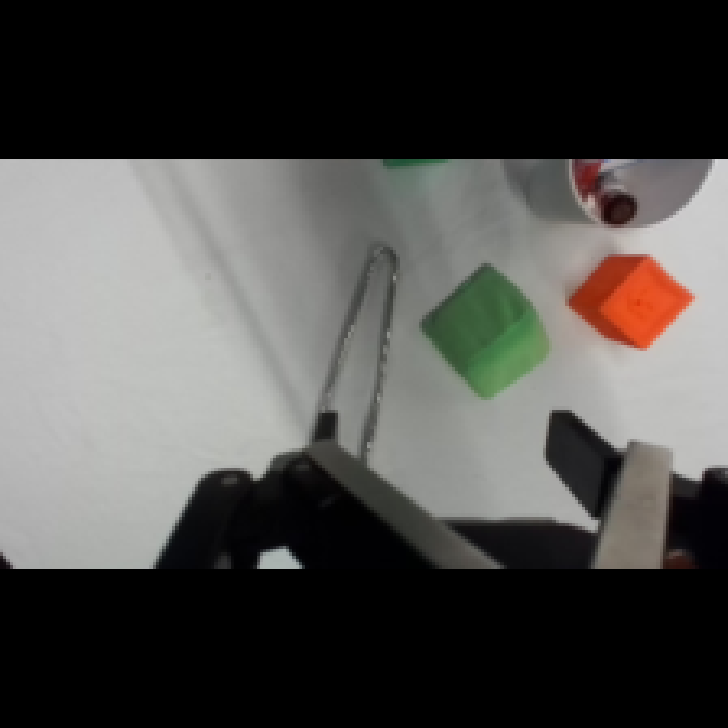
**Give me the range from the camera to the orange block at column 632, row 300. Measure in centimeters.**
32.9 centimeters

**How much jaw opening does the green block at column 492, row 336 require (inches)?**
3.4 inches

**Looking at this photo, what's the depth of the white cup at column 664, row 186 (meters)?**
0.282 meters

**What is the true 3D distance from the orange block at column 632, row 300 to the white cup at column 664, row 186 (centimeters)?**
8.8 centimeters

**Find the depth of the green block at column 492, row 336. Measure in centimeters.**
34.2 centimeters

